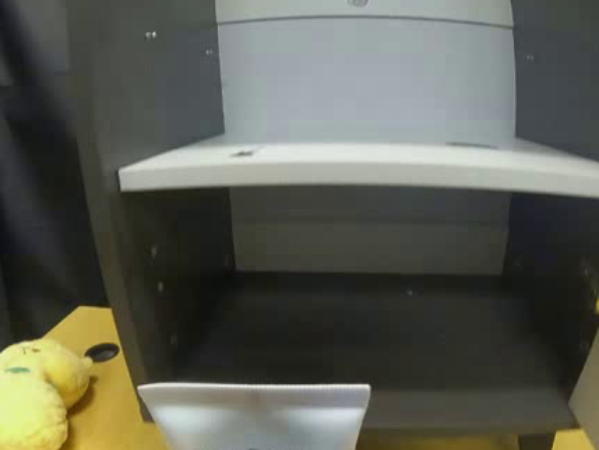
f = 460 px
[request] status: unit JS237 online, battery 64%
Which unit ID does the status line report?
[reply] JS237
[request] I'd like the distance from the camera to the cabinet near (352, 204). In millimeters, please.
[reply] 541
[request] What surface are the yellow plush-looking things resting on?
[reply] They're on a yellowish wood-look tabletop.
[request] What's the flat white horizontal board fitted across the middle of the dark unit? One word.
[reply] Shelf
[request] For this image, determine the depth of the surface at (499, 262). In millimeters, please.
[reply] 540
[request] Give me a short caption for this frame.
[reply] Open dark cabinet with white shelf
